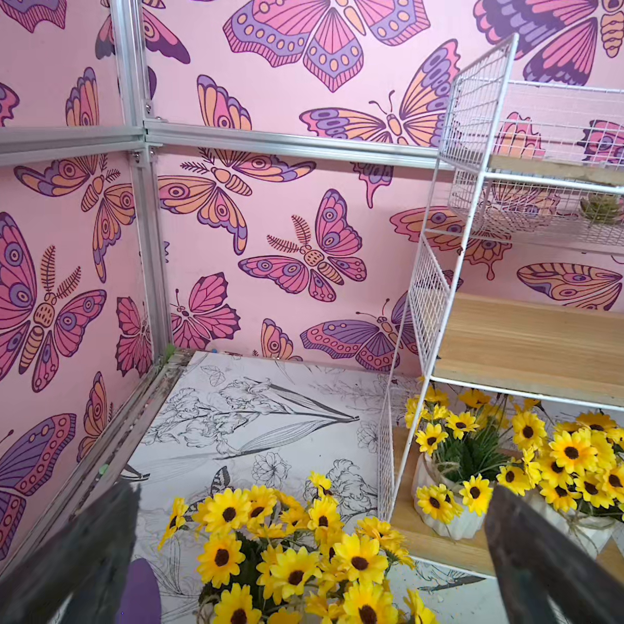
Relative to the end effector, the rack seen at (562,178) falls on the right.
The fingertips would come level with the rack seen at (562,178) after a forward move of 19.0 centimeters.
